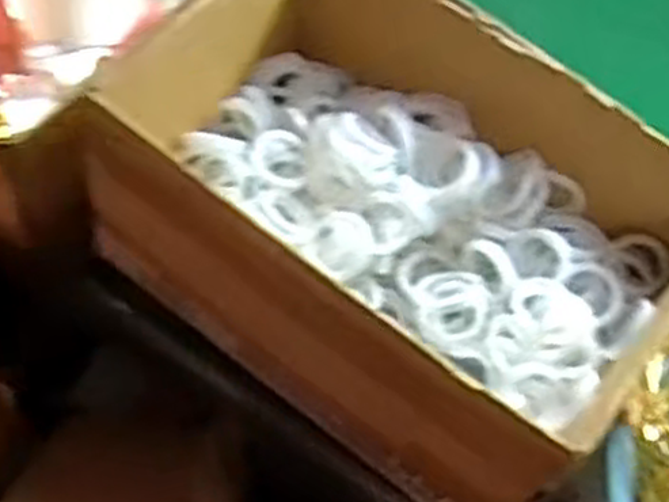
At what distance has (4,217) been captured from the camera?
0.880m

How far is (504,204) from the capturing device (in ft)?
2.927

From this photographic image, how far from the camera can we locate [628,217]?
89.4cm

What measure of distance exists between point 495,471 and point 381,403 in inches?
3.92

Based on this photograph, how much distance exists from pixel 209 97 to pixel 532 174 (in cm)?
29.9

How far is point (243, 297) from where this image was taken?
78.1cm

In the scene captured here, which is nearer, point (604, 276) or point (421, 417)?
point (421, 417)

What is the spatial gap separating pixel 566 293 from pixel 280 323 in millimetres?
243

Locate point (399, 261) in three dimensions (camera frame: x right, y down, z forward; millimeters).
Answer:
(59, 10, 905)

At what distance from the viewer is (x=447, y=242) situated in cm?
91.8

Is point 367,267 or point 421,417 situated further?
point 367,267

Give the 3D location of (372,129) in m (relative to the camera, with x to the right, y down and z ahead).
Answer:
(0.034, -0.106, 0.893)

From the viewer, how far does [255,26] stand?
92.2cm

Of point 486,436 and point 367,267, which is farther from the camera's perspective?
point 367,267

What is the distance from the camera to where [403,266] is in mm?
898

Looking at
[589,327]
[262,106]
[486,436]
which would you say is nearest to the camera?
[486,436]

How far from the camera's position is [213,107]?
0.937m

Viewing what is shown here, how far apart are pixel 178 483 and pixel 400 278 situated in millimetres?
266

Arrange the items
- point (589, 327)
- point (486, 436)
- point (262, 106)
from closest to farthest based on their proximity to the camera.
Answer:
point (486, 436)
point (589, 327)
point (262, 106)

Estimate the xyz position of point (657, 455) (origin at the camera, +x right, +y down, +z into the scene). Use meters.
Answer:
(0.236, 0.149, 0.725)

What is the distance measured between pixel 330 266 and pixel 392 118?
141 millimetres

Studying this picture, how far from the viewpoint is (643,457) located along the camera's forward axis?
2.387ft

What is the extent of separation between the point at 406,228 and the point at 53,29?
0.396 m
